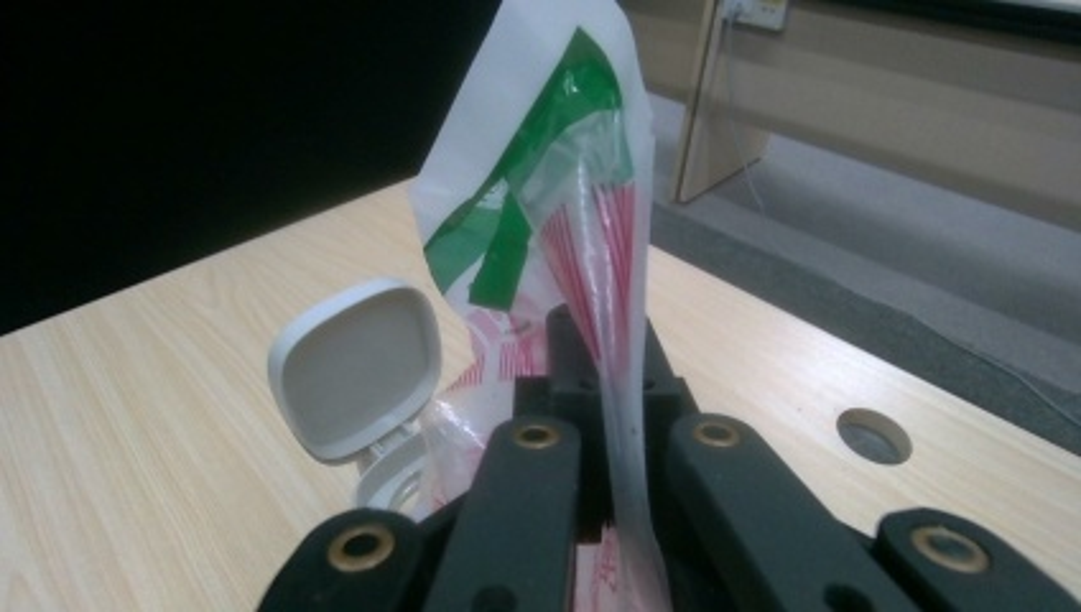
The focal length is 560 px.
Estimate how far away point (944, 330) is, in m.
1.356
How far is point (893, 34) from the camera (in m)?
1.214
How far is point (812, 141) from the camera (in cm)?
144.9
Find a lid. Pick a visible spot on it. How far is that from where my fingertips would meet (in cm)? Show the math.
Where the fingertips would meet: at (583, 338), depth ≈ 11.2 cm
Lid: at (355, 353), depth ≈ 23.3 cm
Ahead = object depth - fingertip depth = 23.3 - 11.2 = 12.1 cm
Right of the fingertips ≈ -8.6 cm
Down from the fingertips ≈ 1.4 cm
Straight-line distance = √(ahead² + right² + down²) = √(12.1² + (-8.6)² + 1.4²) = 14.9 cm
